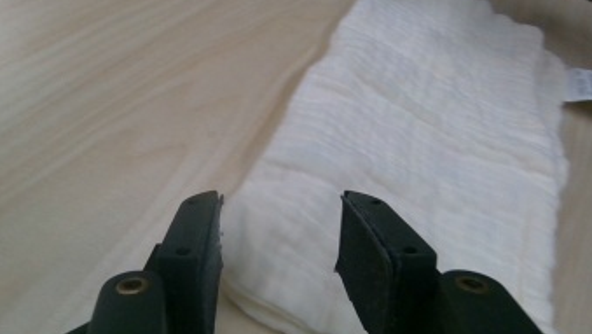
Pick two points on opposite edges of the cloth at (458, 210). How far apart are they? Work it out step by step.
Real size ≈ 14.6 cm
Edges: (289, 109), (552, 266)
Size in the image = √((552 - 289)² + (266 - 109)²) = 306 px
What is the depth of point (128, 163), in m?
0.15
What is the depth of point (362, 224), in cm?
8.7
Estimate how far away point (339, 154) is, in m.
0.18
